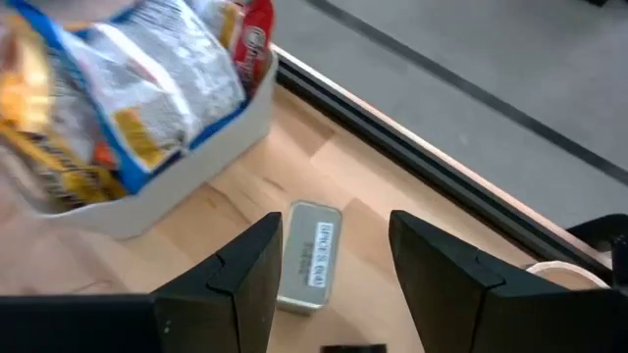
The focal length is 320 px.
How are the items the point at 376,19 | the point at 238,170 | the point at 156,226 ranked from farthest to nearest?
the point at 376,19, the point at 238,170, the point at 156,226

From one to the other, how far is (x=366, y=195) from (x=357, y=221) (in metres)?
0.026

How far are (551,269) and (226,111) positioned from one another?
8.66 inches

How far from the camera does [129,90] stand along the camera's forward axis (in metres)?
0.190

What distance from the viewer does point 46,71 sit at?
192mm

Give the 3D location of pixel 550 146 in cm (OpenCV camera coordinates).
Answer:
(105.6, -11.8, 139.7)

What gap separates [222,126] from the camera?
242 millimetres

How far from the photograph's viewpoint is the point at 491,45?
1675 millimetres

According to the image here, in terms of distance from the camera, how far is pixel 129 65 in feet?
0.638

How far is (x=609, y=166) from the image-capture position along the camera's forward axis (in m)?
1.367

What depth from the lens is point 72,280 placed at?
0.243 meters

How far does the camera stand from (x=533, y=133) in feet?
4.679

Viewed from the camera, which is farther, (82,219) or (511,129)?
(511,129)

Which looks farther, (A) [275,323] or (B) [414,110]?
(B) [414,110]

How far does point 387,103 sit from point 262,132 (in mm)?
1245

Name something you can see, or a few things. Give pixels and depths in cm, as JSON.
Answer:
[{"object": "small green tin", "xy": [308, 257], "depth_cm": 18.1}]

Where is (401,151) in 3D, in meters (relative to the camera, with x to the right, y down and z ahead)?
(0.081, -0.020, 0.291)

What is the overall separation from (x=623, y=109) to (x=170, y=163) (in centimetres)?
207.4
